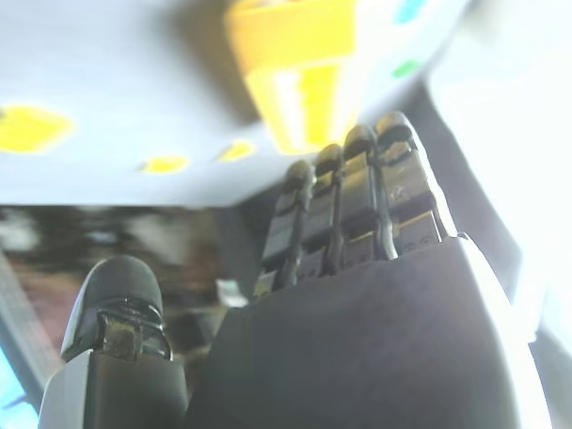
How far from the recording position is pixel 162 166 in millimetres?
402

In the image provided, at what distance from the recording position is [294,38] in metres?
0.216

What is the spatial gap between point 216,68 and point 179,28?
6.0cm

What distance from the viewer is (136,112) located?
0.936 ft

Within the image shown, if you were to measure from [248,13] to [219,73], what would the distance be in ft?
0.317

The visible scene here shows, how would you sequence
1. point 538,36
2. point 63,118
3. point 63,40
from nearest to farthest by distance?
point 63,40 < point 63,118 < point 538,36

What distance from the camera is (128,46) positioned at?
21.7 cm

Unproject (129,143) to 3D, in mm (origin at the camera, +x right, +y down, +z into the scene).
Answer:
(-155, -70, 321)

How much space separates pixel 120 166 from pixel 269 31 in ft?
0.744

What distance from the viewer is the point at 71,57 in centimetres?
20.4

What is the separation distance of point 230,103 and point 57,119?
161mm

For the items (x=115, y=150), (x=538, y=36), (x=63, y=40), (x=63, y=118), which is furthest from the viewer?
(x=538, y=36)

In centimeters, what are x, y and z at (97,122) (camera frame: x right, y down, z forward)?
(-15.7, -7.6, 27.1)

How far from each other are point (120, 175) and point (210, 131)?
113 mm

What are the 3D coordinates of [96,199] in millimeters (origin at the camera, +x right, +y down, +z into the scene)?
(-224, -17, 383)

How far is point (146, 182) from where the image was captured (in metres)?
0.419

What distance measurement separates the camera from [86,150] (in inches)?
11.64

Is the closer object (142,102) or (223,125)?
(142,102)

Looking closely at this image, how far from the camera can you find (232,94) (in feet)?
1.101

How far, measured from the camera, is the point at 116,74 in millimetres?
235

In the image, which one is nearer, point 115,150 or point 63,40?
point 63,40

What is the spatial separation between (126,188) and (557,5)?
1.951 ft

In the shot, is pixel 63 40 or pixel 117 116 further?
pixel 117 116
